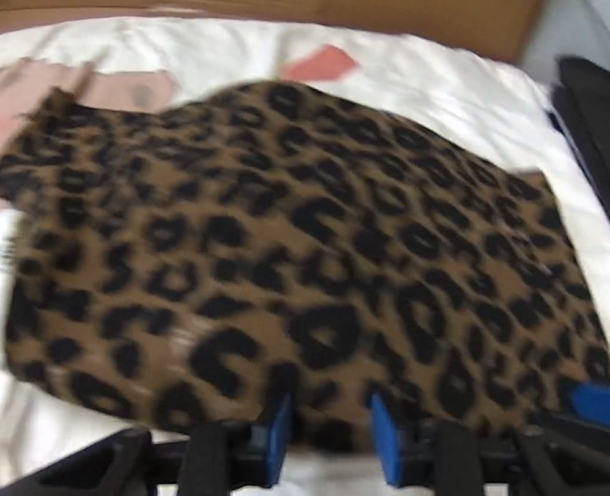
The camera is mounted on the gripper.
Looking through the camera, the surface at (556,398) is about 7 inches away.
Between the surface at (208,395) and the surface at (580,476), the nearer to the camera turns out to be the surface at (580,476).
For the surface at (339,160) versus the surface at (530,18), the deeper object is the surface at (530,18).
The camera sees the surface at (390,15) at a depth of 18 inches.
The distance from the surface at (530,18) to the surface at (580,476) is 20 inches.
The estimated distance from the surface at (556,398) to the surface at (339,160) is 6 inches.
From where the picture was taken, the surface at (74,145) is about 10 inches away.
